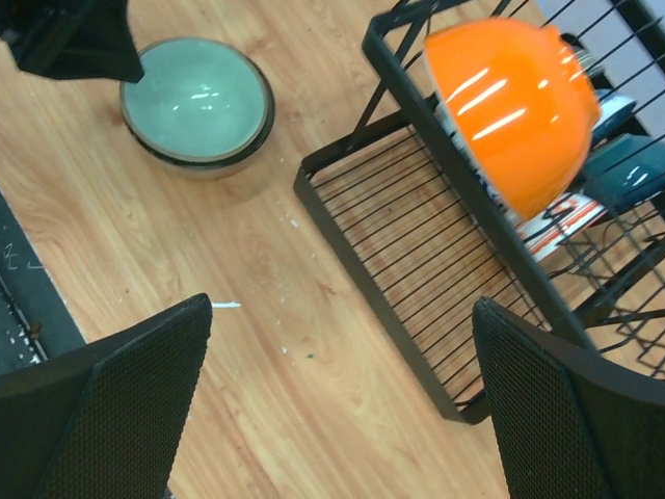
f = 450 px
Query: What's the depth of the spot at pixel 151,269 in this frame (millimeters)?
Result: approx. 415 mm
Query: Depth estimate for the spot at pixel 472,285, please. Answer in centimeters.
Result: approx. 48.4 cm
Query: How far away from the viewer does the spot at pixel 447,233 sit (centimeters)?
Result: approx. 49.5 cm
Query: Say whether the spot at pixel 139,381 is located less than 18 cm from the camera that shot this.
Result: yes
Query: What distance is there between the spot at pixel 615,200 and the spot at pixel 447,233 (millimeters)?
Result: approx. 179 mm
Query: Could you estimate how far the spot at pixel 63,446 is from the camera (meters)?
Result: approx. 0.079 m
